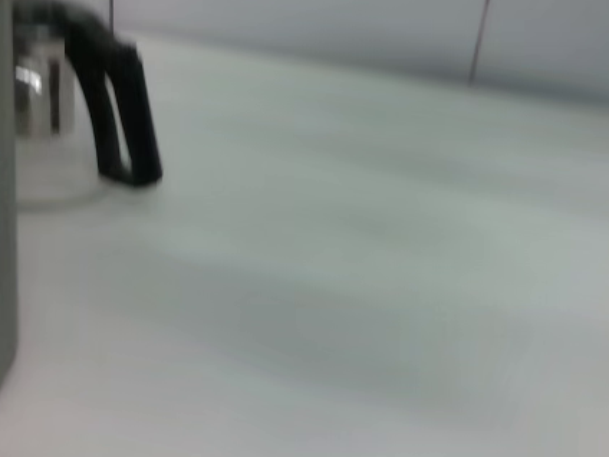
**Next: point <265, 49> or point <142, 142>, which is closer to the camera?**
point <142, 142>

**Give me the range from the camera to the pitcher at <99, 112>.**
0.539 meters

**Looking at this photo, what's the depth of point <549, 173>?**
0.690 meters

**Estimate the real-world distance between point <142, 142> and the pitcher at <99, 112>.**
0.035 meters

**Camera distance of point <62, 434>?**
0.366 meters

